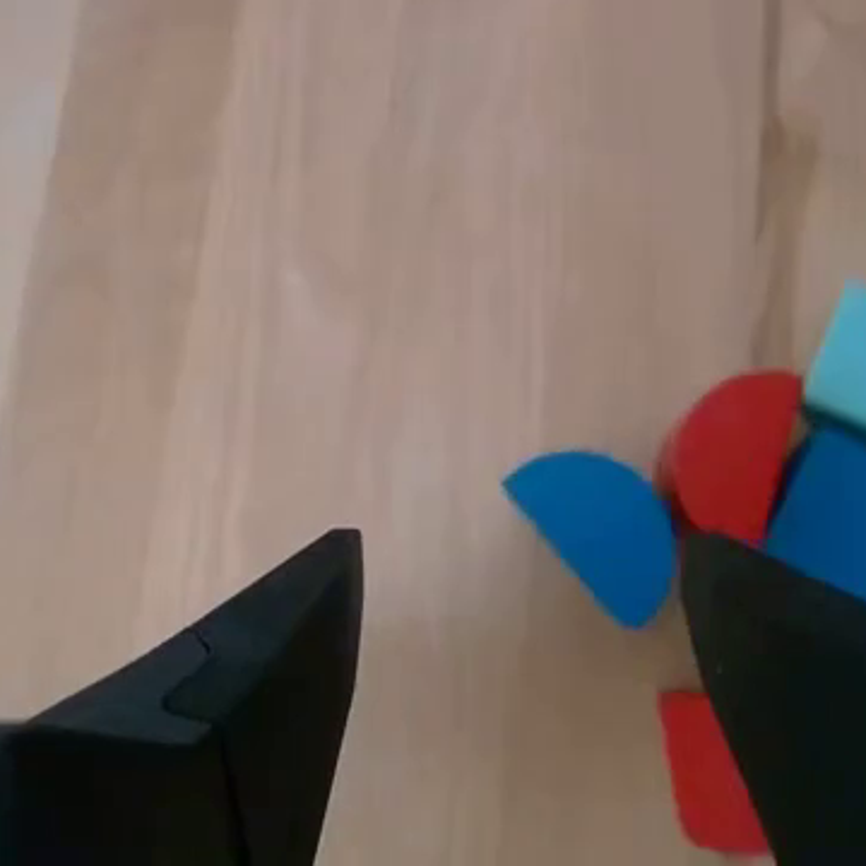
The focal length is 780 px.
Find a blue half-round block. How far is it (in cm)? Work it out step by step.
Location: (588, 501)
Edge pixels: (547, 455), (667, 593)
Size in pixels = √((667 − 547)² + (593 − 455)²) = 183 px
Actual size ≈ 3.5 cm
Depth = focal length × actual size ÷ size in pixels = 780 × 3.5 ÷ 183 = 14.9 cm
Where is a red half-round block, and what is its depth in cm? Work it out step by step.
Location: (725, 446)
Edge pixels: (677, 431), (783, 462)
Size in pixels = √((783 − 677)² + (462 − 431)²) = 110 px
Actual size ≈ 2.1 cm
Depth = focal length × actual size ÷ size in pixels = 780 × 2.1 ÷ 110 = 14.9 cm
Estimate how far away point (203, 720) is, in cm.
5.9
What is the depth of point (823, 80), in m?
0.192
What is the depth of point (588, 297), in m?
0.189
